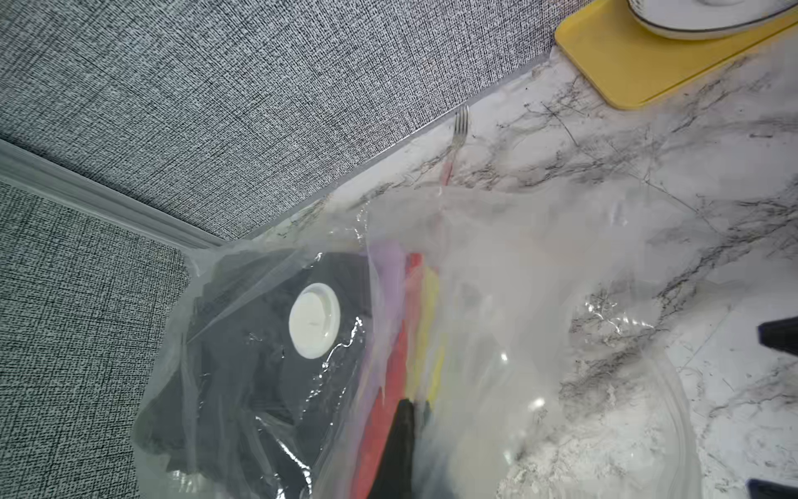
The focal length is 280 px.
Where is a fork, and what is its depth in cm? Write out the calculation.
Pixel: (461, 118)
Edge pixels: (446, 185), (466, 105)
Apparent span = sqrt((466 - 446)^2 + (185 - 105)^2) = 82 px
True span: about 14.9 cm
Depth = focal length * true span / apparent span = 280 * 14.9 / 82 = 50.9 cm
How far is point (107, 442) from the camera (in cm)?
40.8
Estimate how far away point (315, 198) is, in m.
0.58
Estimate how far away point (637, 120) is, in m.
0.37
